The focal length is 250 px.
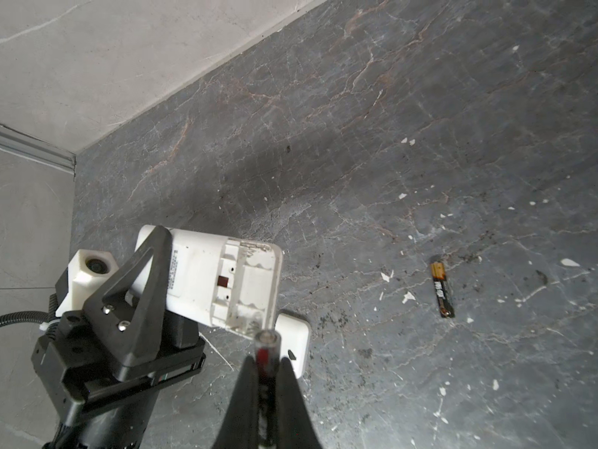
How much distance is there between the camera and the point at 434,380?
0.228m

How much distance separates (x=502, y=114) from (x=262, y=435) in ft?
0.975

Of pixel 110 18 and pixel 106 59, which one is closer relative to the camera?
pixel 110 18

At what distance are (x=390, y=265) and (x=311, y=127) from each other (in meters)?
0.175

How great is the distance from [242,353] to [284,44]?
0.385 meters

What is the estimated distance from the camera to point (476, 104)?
25.4 centimetres

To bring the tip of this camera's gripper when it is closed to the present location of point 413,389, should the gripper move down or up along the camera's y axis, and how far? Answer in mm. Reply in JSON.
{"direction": "down", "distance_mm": 84}

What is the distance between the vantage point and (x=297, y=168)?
30.8 centimetres

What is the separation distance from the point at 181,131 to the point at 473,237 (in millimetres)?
411

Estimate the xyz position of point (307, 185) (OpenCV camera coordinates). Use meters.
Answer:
(0.008, -0.043, 0.300)

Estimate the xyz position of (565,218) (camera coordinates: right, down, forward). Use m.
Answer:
(0.202, -0.004, 0.219)

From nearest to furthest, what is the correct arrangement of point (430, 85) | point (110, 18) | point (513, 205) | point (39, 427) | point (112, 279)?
point (112, 279)
point (513, 205)
point (430, 85)
point (110, 18)
point (39, 427)

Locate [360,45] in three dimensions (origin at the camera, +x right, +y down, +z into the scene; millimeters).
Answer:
(70, -196, 306)

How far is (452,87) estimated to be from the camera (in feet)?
0.864

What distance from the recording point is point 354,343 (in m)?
0.254

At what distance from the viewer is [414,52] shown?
282mm

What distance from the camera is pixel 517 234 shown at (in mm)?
227

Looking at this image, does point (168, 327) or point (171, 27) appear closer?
point (168, 327)

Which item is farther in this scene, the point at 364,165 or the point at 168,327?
the point at 364,165

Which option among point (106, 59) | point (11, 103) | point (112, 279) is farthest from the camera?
point (11, 103)

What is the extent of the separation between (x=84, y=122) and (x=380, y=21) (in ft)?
1.873

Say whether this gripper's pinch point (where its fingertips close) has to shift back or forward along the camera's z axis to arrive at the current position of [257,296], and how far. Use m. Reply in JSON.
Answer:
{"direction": "forward", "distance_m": 0.051}

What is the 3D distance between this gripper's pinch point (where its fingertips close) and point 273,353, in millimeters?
20

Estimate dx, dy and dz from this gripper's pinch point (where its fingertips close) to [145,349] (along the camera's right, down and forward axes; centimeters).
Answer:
(-8.1, 2.0, 4.9)

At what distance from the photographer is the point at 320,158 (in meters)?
0.300

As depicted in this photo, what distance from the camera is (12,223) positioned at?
0.450m

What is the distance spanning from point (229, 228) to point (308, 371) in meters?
0.186
